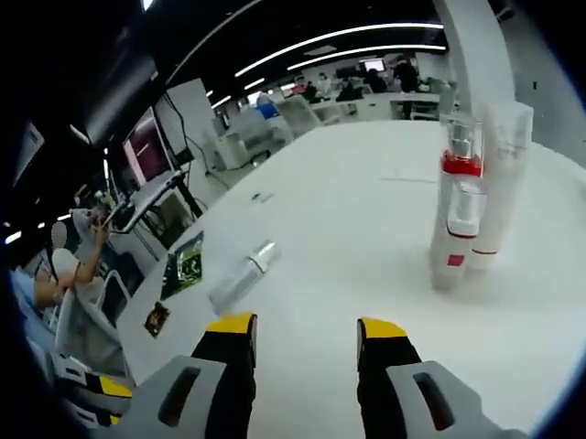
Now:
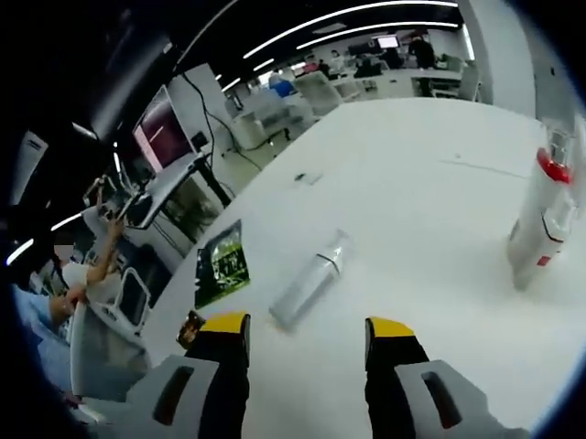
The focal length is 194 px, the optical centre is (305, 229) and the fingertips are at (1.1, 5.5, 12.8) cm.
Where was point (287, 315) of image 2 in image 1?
[219, 301]
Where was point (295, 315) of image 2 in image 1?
[224, 302]
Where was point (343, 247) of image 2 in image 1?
[267, 251]
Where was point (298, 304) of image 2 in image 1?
[226, 292]
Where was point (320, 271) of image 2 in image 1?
[244, 268]
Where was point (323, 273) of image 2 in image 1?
[247, 270]
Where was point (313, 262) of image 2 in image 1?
[243, 263]
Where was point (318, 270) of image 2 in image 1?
[243, 267]
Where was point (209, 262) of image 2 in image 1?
[175, 264]
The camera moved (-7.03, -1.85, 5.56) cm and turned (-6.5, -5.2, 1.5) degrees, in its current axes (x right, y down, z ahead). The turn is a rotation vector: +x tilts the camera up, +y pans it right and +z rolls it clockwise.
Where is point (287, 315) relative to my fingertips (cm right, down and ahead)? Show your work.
Same point in image 1: (219, 301)
Lens distortion: too large to triangulate
Depth ~ 17.7 cm
Right of the camera ~ -1.7 cm
Down from the camera ~ 8.4 cm
From the fingertips = (right, down, depth) - fingertips = (-1.7, 8.4, 17.7) - (1.1, 5.5, 12.8) = (-2.8, 2.9, 4.9) cm
Is that point where the fingertips would close? no
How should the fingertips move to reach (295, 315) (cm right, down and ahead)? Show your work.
Same point in image 1: (224, 302)
Lens distortion: too large to triangulate
Depth ~ 18.0 cm
Right of the camera ~ -1.0 cm
Down from the camera ~ 8.7 cm
From the fingertips = (right, down, depth) - fingertips = (-1.0, 8.7, 18.0) - (1.1, 5.5, 12.8) = (-2.1, 3.2, 5.2) cm
Is that point where the fingertips would close? no
